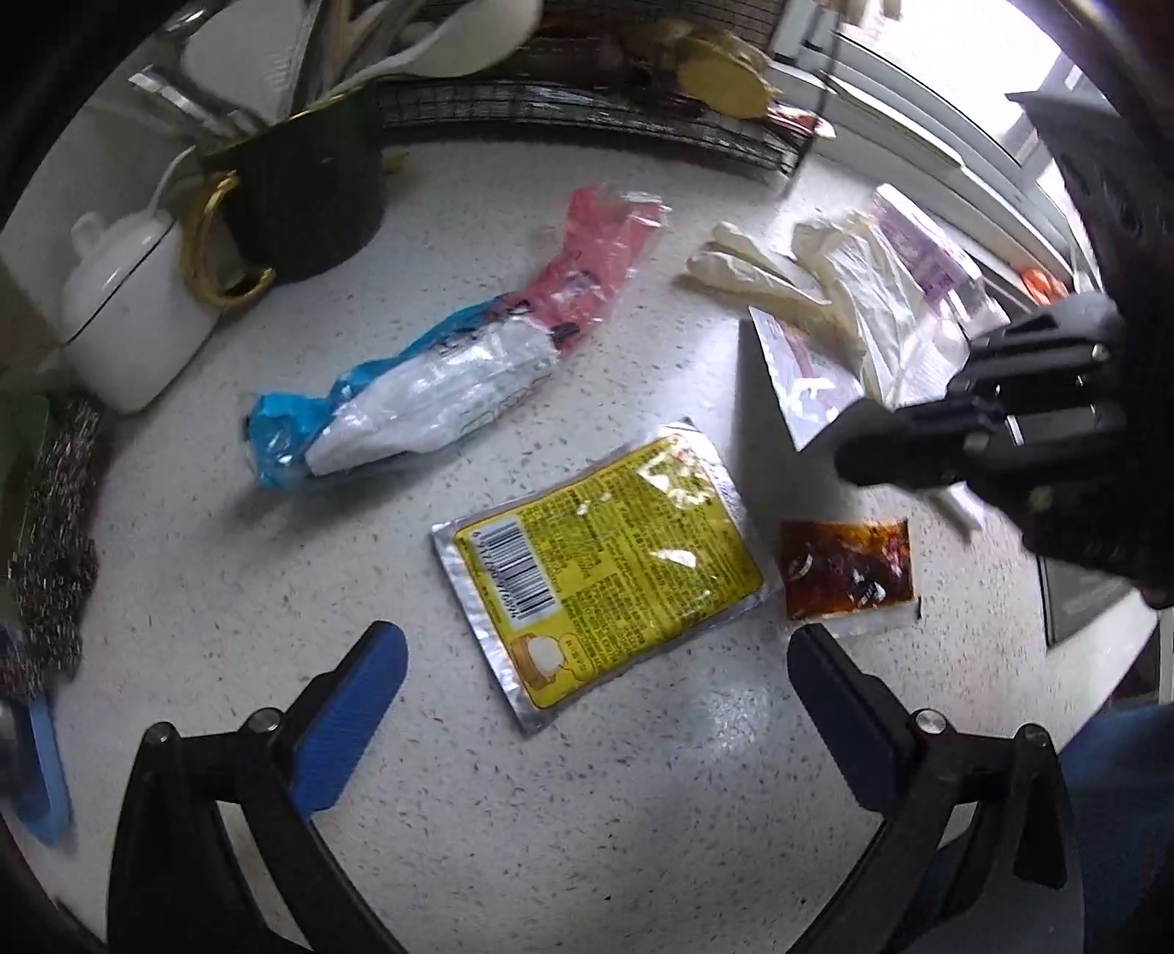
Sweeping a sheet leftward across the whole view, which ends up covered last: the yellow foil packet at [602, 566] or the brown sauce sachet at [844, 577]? the yellow foil packet
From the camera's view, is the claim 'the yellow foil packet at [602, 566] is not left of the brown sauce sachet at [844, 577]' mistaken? yes
